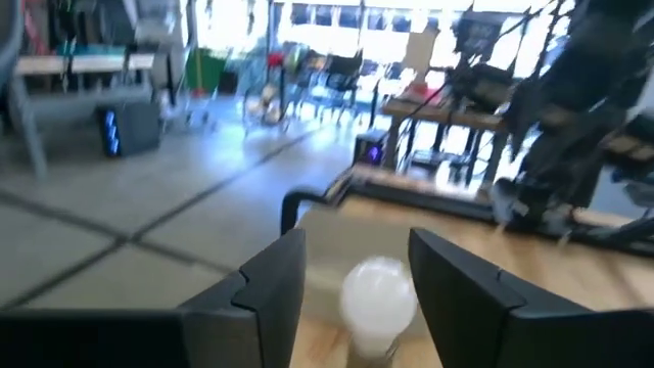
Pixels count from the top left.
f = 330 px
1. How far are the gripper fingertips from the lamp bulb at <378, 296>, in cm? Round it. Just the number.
15
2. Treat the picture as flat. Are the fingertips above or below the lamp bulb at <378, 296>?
above
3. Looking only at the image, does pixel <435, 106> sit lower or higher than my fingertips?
higher
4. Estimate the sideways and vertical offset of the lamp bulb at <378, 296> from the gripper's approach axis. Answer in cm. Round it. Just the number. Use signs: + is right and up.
(3, -10)
